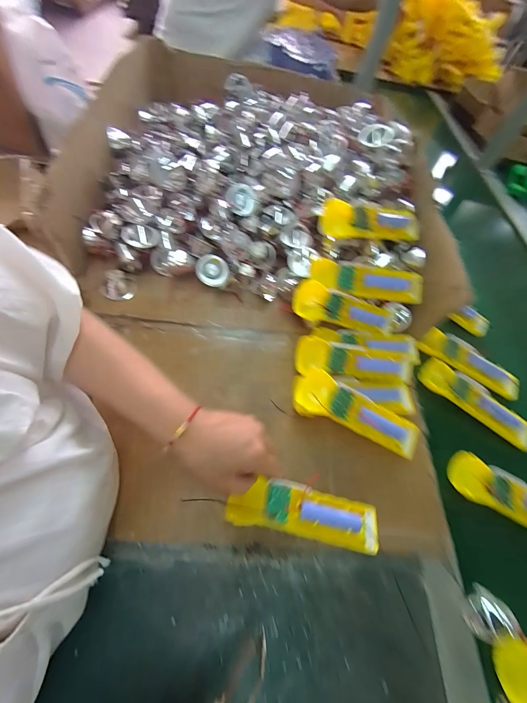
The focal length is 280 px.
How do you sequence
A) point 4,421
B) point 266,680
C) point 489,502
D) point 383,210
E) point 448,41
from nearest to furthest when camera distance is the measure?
1. point 4,421
2. point 266,680
3. point 489,502
4. point 383,210
5. point 448,41

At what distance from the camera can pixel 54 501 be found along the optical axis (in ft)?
0.651

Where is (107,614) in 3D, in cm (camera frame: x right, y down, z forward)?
(-14.3, 24.2, 25.3)

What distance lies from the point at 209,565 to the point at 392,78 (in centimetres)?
144.2

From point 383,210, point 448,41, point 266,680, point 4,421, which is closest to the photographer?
point 4,421

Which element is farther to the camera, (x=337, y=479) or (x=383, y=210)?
(x=383, y=210)

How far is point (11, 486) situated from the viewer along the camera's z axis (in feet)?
0.570

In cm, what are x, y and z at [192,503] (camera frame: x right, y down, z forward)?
(-7.7, 16.5, 29.9)

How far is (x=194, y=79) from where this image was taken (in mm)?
564

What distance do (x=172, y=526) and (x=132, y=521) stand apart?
42 mm

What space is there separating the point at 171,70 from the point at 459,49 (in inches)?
35.44

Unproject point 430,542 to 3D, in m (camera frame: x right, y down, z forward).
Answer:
(0.181, 0.207, 0.297)

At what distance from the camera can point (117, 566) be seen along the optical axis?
0.273 meters

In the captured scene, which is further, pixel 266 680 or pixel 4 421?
pixel 266 680

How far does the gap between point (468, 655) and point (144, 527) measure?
0.332 meters

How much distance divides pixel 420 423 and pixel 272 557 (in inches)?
9.61

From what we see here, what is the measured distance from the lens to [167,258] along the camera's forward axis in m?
0.409

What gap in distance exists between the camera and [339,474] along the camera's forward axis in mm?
332

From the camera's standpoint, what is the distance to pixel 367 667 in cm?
25.7

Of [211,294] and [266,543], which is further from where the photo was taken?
[211,294]

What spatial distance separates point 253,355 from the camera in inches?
15.70

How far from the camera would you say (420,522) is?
30.6cm

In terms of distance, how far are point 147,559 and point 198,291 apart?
0.337m
